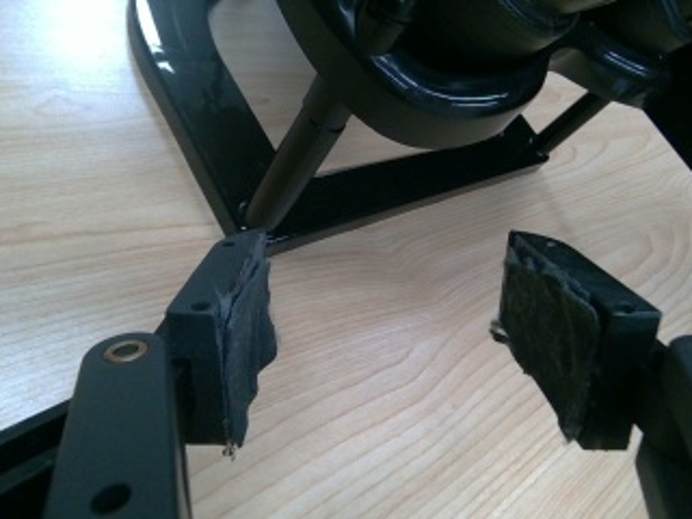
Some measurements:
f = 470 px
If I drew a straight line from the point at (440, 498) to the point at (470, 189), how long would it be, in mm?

185mm.

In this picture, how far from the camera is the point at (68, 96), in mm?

197mm.

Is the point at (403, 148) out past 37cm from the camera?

No.

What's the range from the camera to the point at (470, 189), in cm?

30.1cm.

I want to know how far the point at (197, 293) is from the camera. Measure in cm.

7.8cm.

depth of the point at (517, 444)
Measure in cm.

22.2cm.

